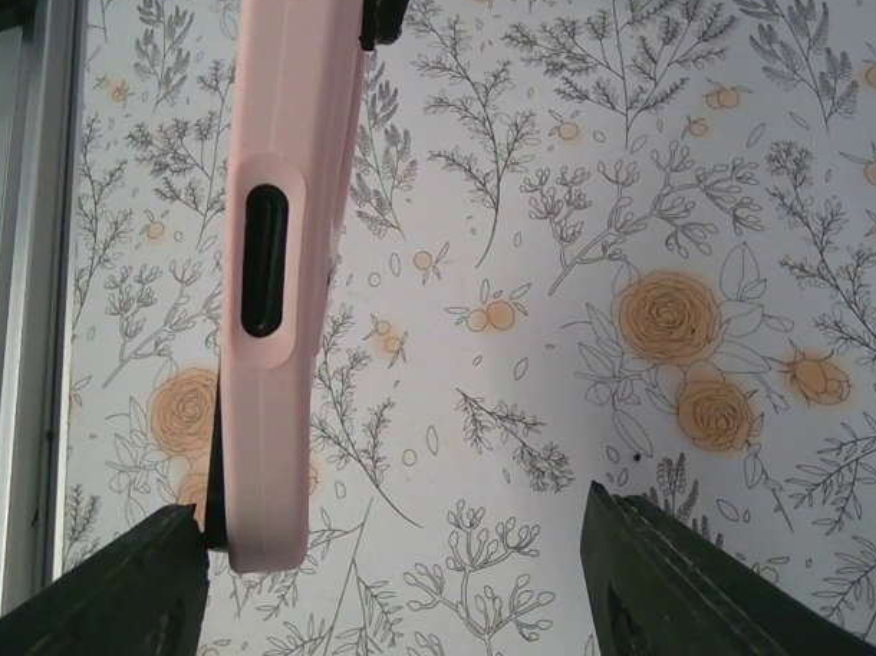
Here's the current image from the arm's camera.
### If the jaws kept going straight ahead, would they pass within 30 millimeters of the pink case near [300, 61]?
nope

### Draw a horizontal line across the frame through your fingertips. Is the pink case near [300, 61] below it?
Nope.

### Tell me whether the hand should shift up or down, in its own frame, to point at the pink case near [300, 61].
Move the gripper up.

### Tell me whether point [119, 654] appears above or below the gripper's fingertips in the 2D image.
Point [119, 654] appears below the gripper's fingertips in the 2D image.

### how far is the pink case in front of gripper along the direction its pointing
6 millimeters in the pointing direction.

